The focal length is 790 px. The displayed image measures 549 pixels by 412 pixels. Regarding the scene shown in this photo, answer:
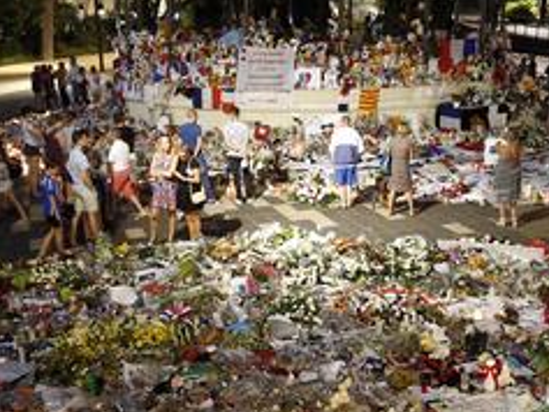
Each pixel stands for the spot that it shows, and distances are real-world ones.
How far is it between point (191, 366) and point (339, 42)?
12.9 m

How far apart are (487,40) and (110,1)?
204 feet

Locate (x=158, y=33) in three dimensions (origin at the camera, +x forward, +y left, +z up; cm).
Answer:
(2200, 317, 480)

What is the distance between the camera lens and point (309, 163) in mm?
15279

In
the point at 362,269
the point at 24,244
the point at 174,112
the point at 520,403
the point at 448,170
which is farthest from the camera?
the point at 174,112

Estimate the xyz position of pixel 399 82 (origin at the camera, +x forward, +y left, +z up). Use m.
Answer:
(18.27, -2.95, 2.91)

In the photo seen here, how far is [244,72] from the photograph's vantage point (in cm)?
1758

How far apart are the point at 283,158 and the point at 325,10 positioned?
19.5 metres

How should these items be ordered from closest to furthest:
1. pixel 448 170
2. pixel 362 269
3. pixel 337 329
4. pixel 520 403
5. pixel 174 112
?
pixel 520 403, pixel 337 329, pixel 362 269, pixel 448 170, pixel 174 112

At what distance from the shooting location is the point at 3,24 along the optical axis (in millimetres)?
43555

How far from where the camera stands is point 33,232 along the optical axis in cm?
1224

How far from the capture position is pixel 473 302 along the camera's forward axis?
8.42m

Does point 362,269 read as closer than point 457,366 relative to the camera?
No

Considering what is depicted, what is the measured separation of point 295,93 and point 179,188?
709 centimetres

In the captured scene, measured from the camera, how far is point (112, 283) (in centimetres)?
960

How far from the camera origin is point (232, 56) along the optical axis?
19.3 meters

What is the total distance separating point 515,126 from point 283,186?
6386mm

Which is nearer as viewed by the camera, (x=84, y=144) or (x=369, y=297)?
(x=369, y=297)

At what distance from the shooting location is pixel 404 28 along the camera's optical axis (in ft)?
90.1

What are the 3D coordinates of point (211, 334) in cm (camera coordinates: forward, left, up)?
(799, 61, -128)

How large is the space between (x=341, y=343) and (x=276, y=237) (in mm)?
3153

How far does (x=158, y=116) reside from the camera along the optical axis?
19192 mm

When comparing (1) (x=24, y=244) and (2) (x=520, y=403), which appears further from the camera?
(1) (x=24, y=244)
